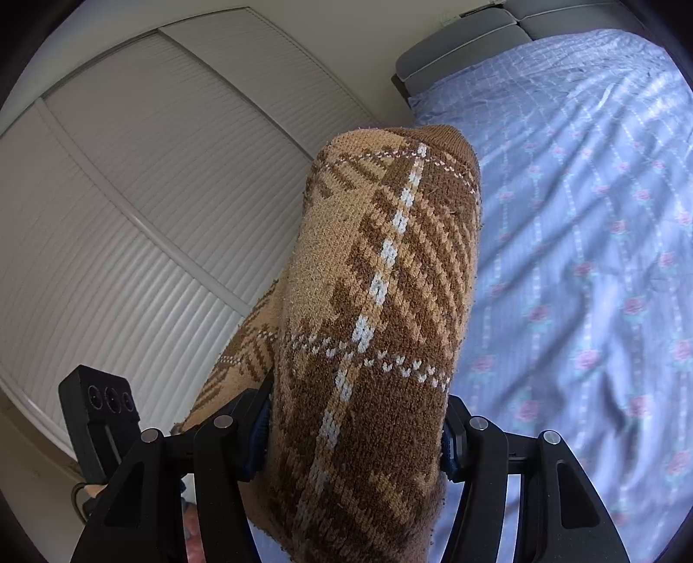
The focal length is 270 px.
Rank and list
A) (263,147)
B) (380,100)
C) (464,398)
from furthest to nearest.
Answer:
(380,100), (263,147), (464,398)

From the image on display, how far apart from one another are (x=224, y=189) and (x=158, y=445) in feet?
4.138

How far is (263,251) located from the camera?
46.27 inches

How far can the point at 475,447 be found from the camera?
0.063 m

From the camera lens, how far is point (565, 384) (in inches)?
5.89

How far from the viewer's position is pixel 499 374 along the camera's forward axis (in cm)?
20.2

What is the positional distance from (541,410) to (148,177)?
1354mm

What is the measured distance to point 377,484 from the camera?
5.9 cm

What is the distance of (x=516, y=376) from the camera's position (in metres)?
0.188

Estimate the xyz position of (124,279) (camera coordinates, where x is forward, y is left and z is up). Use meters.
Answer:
(0.736, 0.846, 0.069)

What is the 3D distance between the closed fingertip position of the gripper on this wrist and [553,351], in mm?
171

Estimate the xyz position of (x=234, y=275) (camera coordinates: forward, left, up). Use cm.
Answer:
(107.0, 49.7, 9.6)

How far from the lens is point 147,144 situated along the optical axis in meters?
0.805

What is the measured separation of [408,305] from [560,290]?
21.1 cm

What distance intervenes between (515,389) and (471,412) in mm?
44

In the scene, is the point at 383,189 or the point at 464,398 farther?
the point at 464,398

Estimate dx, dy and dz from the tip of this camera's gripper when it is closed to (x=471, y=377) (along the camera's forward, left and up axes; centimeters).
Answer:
(9.3, -10.9, -3.7)

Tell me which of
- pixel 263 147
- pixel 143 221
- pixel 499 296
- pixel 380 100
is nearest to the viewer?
pixel 499 296

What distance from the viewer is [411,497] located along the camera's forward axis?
0.197ft

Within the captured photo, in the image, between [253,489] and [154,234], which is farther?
[154,234]

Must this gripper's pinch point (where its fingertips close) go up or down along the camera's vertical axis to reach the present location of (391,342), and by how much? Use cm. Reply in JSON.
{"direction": "up", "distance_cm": 2.4}

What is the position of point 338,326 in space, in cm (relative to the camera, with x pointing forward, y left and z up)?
(7.3, 0.3, -0.8)

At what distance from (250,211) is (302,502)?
4.158 feet

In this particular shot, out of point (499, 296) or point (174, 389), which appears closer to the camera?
point (499, 296)

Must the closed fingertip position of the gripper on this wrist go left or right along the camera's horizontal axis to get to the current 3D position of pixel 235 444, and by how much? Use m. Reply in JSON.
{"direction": "left", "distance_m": 0.035}

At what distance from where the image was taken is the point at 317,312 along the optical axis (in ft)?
0.252

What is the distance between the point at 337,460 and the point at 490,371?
0.648ft
